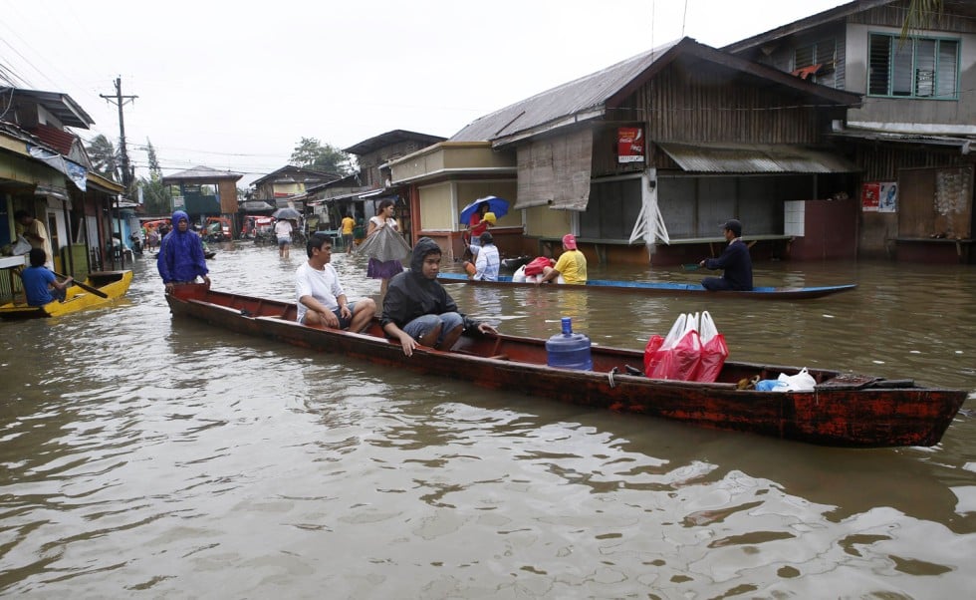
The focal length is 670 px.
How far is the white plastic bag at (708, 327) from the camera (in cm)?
531.6
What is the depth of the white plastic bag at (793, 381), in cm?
454.3
